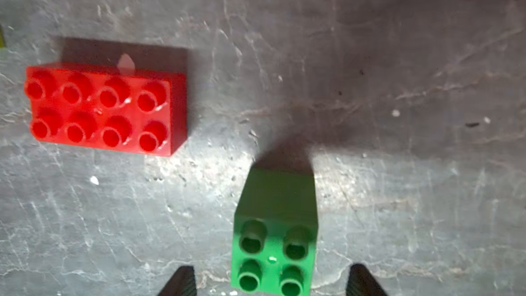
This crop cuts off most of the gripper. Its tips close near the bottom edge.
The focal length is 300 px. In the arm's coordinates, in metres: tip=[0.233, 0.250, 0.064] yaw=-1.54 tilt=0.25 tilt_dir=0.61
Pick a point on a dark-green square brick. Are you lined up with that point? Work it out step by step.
Dark-green square brick: at (272, 256)
Going straight down, the gripper lands at: (276, 245)
Gap right in the image ≈ -0.002 m
Gap up in the image ≈ -0.005 m
Image right, in the arm's axes = (cos(yaw), sin(yaw)) = (cos(-1.54), sin(-1.54)) = (0.031, -1.000)
Image up, in the arm's axes = (-sin(yaw), cos(yaw)) = (1.000, 0.031)
Move = gap right * image right + gap up * image up = -0.002 * (0.031, -1.000) + (-0.005) * (1.000, 0.031) = (-0.005, 0.002) m
Target = tip + move = (0.233, 0.250) + (-0.005, 0.002) = (0.228, 0.252) m
Distance to move = sqrt((-0.005)^2 + 0.002^2) = 0.005 m
Lined up (within 0.02 m)? 0.005 < 0.02, so yes
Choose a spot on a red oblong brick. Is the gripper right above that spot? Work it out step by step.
Red oblong brick: at (106, 109)
Going straight down, the gripper lands at: (276, 245)
Gap right in the image ≈ -0.073 m
Gap up in the image ≈ 0.043 m
Image right, in the arm's axes = (cos(yaw), sin(yaw)) = (cos(-1.54), sin(-1.54)) = (0.031, -1.000)
Image up, in the arm's axes = (-sin(yaw), cos(yaw)) = (1.000, 0.031)
Move = gap right * image right + gap up * image up = -0.073 * (0.031, -1.000) + 0.043 * (1.000, 0.031) = (0.041, 0.074) m
Target = tip + move = (0.233, 0.250) + (0.041, 0.074) = (0.274, 0.324) m
Distance to move = sqrt(0.041^2 + 0.074^2) = 0.085 m
Lined up (within 0.02 m)? 0.085 >= 0.02, so no
